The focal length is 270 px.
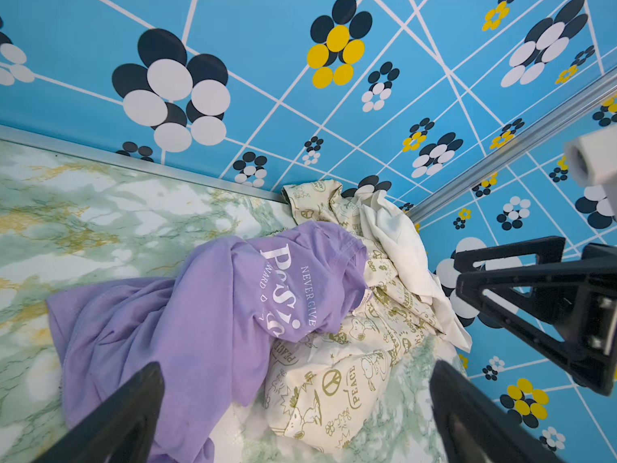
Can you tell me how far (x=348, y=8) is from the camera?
346 millimetres

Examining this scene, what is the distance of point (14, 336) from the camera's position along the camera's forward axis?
0.241 meters

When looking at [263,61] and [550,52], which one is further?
[550,52]

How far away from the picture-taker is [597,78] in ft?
1.958

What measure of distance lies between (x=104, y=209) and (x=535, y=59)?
0.750 m

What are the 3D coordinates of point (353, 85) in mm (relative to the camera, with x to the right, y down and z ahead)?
(74, -226, 446)

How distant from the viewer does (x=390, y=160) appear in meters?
0.642

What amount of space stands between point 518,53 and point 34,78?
0.726 meters

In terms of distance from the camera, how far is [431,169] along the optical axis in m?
0.724

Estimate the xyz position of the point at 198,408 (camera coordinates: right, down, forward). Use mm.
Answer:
(-108, 162, 269)

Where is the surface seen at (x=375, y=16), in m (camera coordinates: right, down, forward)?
(0.090, -0.273, 0.363)

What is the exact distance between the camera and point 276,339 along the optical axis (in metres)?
0.413

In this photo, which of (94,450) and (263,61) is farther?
(263,61)

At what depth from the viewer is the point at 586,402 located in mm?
601

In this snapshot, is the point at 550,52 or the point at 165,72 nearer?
the point at 165,72

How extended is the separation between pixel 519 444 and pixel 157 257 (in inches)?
15.15

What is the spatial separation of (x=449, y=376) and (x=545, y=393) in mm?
793

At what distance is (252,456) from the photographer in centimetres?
32.7

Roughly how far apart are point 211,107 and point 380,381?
1.548ft

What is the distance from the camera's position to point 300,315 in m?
0.376

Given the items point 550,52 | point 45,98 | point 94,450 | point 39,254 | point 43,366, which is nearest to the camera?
point 94,450

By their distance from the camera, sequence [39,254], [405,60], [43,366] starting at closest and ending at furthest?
[43,366] → [39,254] → [405,60]

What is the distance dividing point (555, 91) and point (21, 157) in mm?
939
